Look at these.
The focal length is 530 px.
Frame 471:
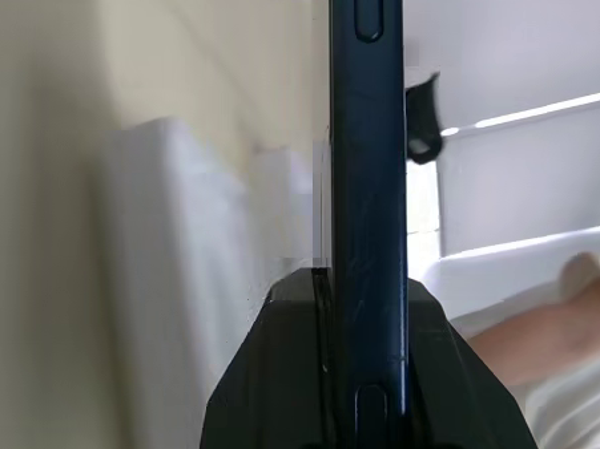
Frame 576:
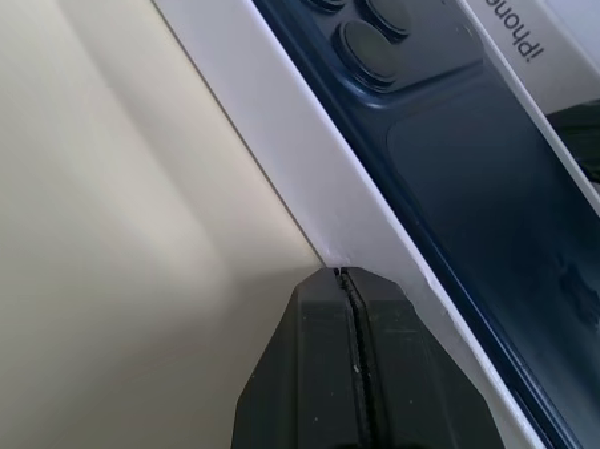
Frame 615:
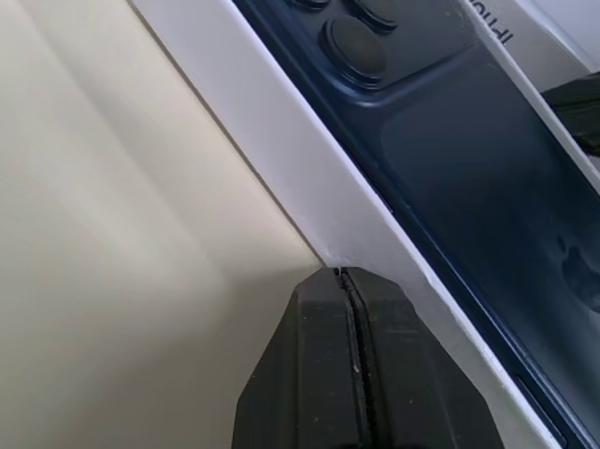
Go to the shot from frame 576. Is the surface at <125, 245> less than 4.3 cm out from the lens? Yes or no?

no

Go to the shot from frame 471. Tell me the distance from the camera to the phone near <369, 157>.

Maybe 6.5 cm.

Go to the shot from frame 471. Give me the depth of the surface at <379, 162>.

I'd say 6.5 cm.

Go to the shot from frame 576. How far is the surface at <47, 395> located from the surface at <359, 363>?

It comes to 4.4 cm.

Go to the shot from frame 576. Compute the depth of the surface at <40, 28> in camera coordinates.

The camera is 9.7 cm from the surface at <40, 28>.

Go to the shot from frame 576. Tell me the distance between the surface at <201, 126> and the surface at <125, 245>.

About 3.4 cm.

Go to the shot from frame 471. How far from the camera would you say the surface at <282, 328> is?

Somewhere near 7.2 cm.

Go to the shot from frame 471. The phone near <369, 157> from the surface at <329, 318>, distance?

Roughly 2.2 cm in a straight line.

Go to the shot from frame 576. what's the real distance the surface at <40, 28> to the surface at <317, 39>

Just about 5.2 cm.

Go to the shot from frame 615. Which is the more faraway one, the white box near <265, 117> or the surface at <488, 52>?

The surface at <488, 52> is farther.

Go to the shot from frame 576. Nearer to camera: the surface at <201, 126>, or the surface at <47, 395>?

The surface at <47, 395>, by the look of it.

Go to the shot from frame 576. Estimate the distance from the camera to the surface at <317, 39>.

It's 10.4 cm away.

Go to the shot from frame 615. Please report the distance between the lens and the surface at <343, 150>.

9.7 cm from the camera.

